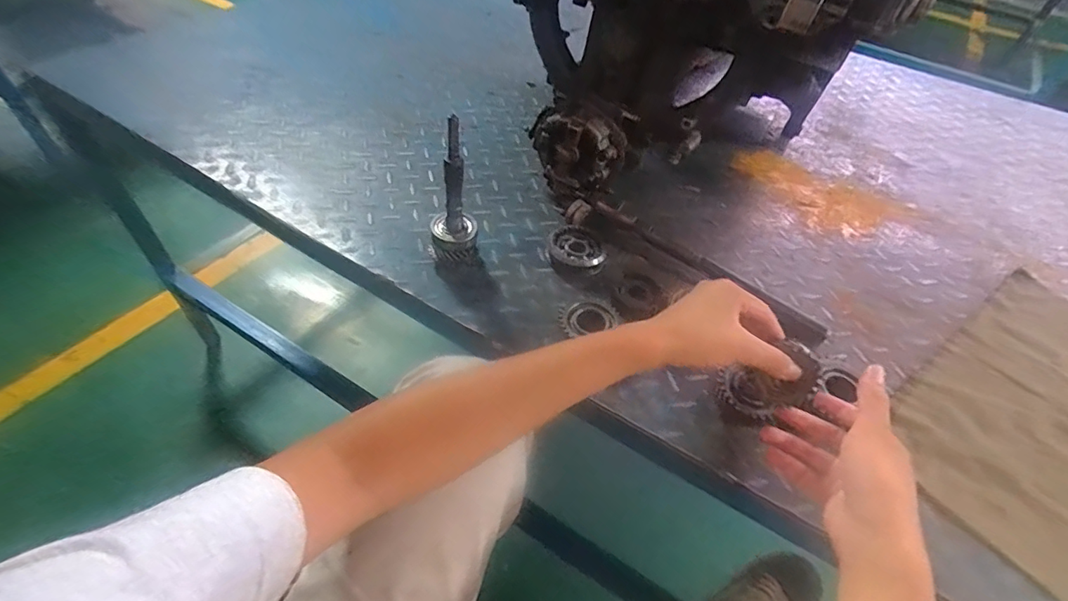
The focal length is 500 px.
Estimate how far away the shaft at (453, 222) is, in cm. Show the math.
Opposite edges: (449, 116), (473, 257)
True span ≈ 15.5 cm
Span in the image = √((473 - 449)² + (257 - 116)²) = 143 px
Distance from the camera = focal length × true span / span in the image = 500 × 15.5 / 143 = 54.2 cm
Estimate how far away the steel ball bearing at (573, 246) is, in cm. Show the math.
Opposite edges: (547, 251), (606, 252)
True span ≈ 7.2 cm
Span in the image = √((606 - 547)² + (252 - 251)²) = 59 px
Distance from the camera = focal length × true span / span in the image = 500 × 7.2 / 59 = 61.0 cm
